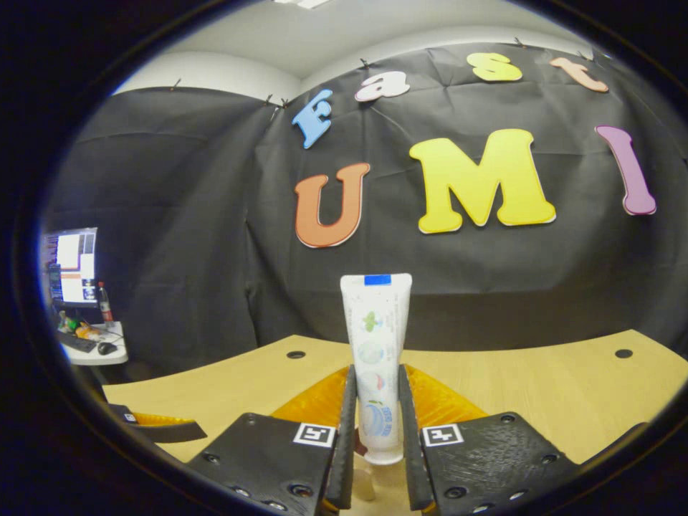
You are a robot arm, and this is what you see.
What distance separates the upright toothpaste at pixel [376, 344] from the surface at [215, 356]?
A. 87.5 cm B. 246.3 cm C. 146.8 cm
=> A
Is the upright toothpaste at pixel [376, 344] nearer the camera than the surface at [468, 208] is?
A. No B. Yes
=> B
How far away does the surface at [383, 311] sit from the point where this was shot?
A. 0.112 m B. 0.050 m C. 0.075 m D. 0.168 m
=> A
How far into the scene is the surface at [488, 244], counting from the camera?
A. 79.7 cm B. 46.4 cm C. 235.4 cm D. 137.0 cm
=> B
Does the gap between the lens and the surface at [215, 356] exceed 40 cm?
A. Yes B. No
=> A
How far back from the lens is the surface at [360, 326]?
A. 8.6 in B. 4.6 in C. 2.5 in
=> B
